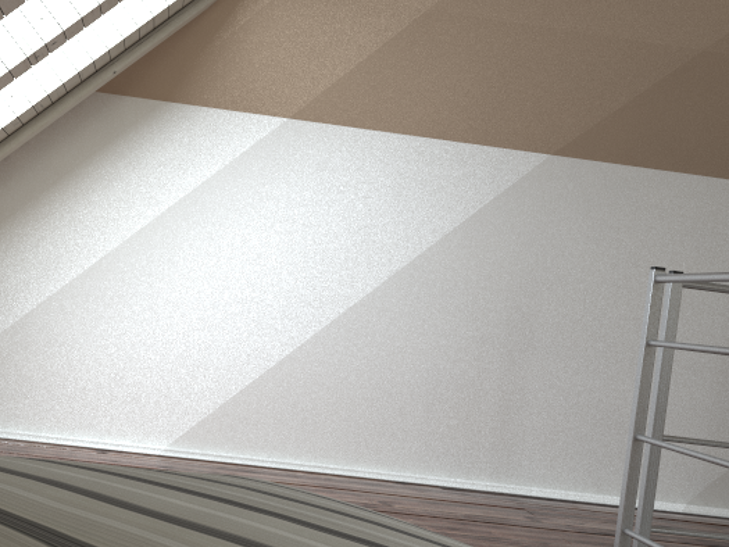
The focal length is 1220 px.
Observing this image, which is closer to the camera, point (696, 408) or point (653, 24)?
point (653, 24)

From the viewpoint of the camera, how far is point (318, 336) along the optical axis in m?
4.55

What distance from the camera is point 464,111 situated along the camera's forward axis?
458cm

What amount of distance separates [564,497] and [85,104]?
2.32 m

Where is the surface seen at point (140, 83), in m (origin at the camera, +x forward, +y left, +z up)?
(4.42, 0.81, 0.69)

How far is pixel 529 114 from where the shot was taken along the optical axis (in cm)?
461

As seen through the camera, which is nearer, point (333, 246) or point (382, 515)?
point (382, 515)

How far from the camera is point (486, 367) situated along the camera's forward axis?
15.3 feet

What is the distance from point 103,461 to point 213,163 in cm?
117

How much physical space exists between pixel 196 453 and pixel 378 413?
2.29 ft

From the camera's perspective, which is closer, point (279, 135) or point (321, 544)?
point (321, 544)

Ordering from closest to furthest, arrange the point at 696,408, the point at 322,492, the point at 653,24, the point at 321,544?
the point at 321,544
the point at 322,492
the point at 653,24
the point at 696,408

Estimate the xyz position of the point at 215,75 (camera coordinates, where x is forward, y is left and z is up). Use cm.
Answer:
(443, 54, 71)

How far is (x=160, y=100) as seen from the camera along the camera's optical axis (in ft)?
14.7

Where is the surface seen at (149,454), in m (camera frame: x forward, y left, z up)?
(4.40, 0.79, -0.66)

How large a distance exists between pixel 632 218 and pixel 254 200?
1.45 meters

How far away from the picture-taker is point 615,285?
4.75 m

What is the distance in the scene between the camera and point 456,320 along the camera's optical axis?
4.64m

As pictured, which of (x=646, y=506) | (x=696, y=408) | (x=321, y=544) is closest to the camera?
(x=321, y=544)

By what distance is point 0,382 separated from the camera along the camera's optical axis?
14.3 ft

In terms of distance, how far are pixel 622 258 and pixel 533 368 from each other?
54 cm

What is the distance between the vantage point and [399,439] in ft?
15.1

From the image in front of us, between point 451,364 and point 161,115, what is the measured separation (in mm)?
1425
